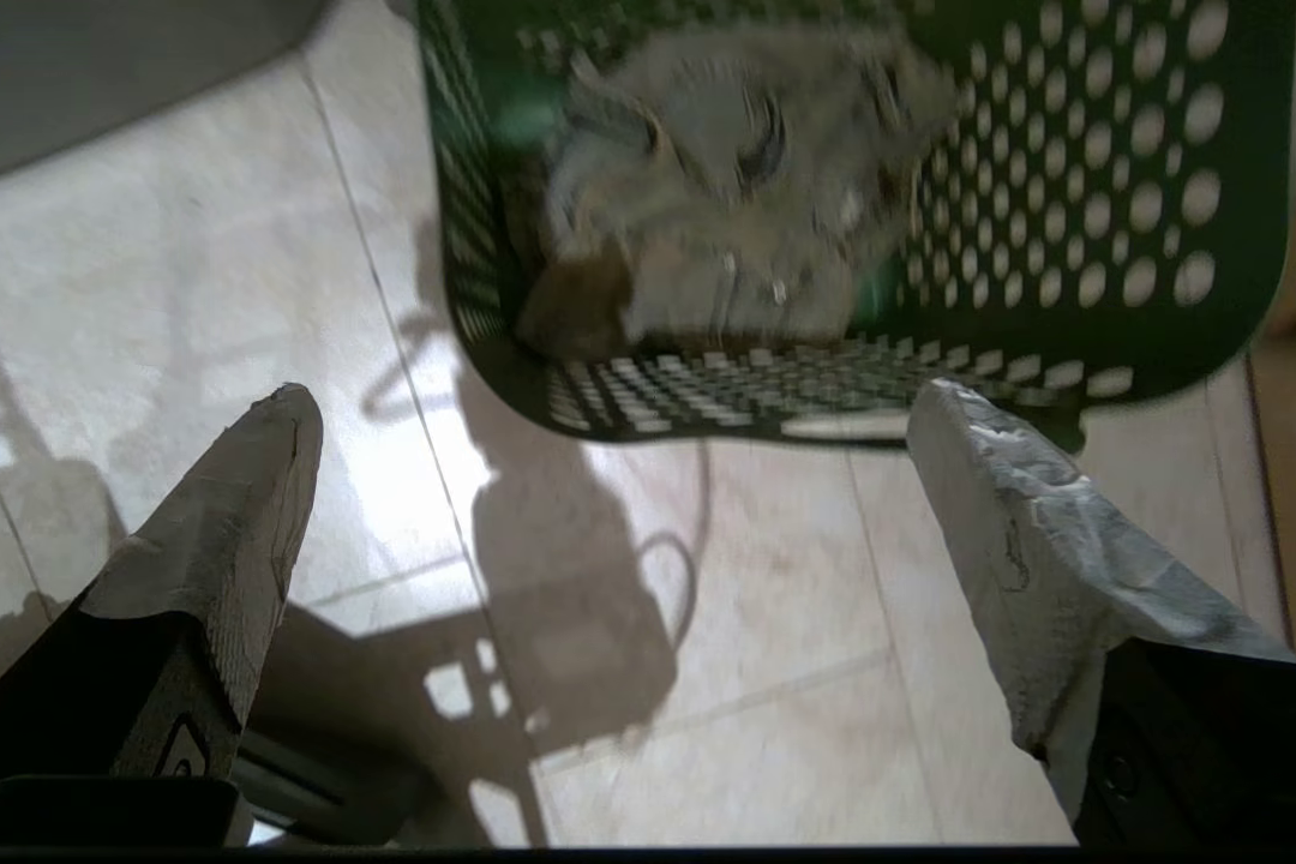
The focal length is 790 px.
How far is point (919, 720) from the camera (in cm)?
68.6
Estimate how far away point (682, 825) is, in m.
0.670
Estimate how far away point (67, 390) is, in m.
0.601
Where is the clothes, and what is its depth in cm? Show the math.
Location: (731, 180)
Opposite edges: (542, 195), (913, 182)
Size in pixels = √((913 - 542)² + (195 - 182)²) = 371 px
Actual size ≈ 27.1 cm
Depth = focal length · actual size / size in pixels = 790 · 27.1 / 371 = 57.7 cm
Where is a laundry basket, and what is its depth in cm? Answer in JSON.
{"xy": [1104, 180], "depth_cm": 42.9}
